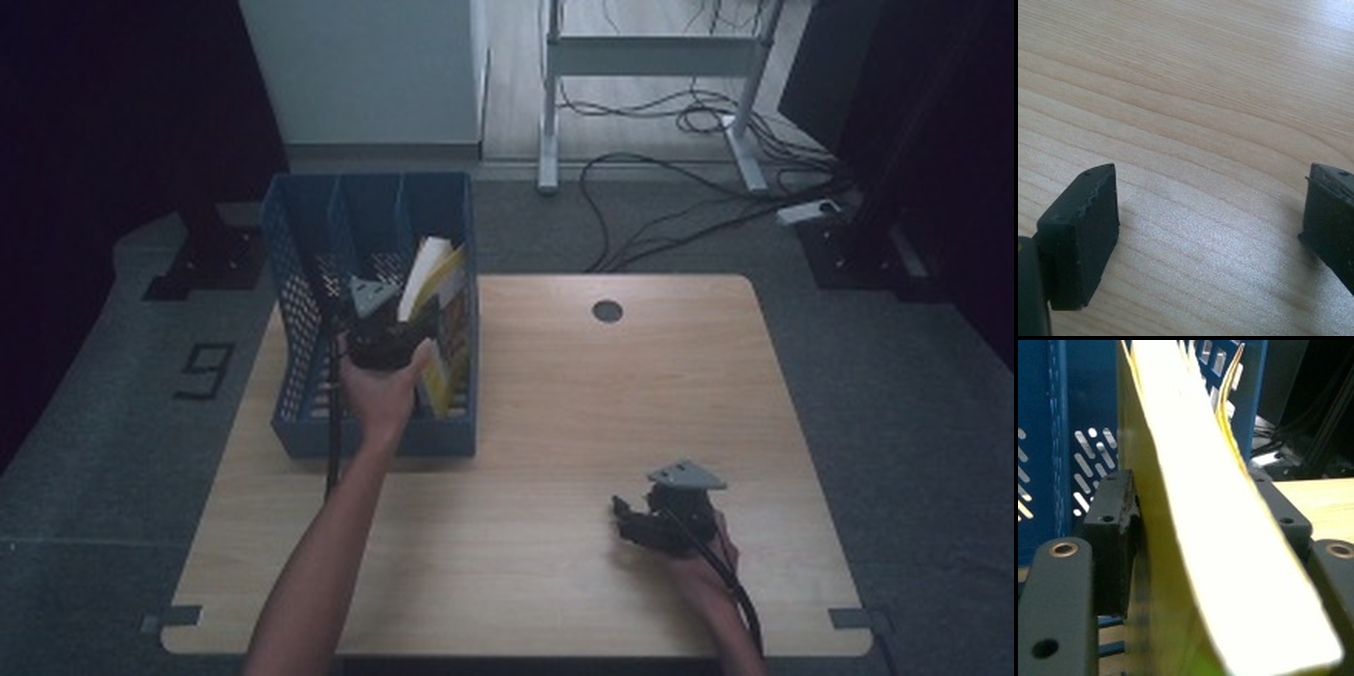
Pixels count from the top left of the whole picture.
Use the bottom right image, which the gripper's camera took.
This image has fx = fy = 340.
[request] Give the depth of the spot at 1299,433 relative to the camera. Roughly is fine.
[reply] 186 centimeters.
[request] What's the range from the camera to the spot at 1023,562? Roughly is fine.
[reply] 30 centimeters.
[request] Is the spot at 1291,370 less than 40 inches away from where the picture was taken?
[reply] Nope.
